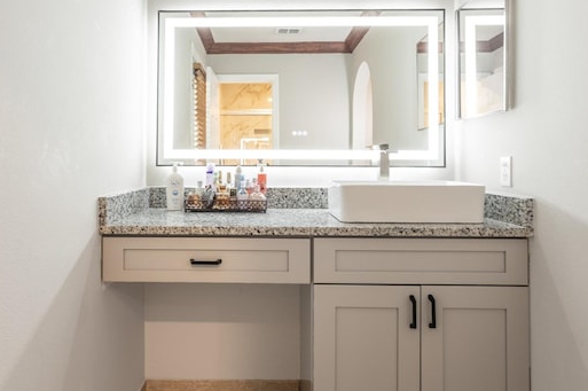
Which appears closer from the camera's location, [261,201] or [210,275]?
[210,275]

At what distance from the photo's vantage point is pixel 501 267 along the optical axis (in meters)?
1.53

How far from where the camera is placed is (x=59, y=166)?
1224mm

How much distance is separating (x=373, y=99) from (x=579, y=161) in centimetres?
107

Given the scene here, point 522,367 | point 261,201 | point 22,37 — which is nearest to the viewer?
point 22,37

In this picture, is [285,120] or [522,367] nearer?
[522,367]

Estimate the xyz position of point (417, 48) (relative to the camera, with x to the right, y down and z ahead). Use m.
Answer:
(0.58, -0.69, 2.18)

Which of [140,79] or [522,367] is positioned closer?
[522,367]

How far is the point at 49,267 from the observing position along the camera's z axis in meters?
1.18

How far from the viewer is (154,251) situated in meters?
1.56

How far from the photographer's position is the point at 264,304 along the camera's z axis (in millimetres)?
2143

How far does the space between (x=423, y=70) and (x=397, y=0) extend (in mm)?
353

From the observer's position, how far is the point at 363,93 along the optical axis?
2.20 metres

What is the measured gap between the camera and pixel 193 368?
7.03 ft

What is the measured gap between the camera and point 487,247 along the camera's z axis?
5.00 feet

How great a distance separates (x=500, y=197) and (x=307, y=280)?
76 cm

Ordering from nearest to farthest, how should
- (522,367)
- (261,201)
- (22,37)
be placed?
(22,37) → (522,367) → (261,201)

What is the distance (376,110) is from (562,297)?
1.16 meters

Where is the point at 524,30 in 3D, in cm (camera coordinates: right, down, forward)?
(78, -56, 156)

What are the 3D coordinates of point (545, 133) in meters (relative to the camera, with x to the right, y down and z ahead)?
(0.78, -0.19, 1.43)

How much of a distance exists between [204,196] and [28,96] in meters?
0.96

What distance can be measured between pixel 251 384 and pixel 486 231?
1291mm

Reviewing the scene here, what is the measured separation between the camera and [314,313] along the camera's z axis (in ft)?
5.06
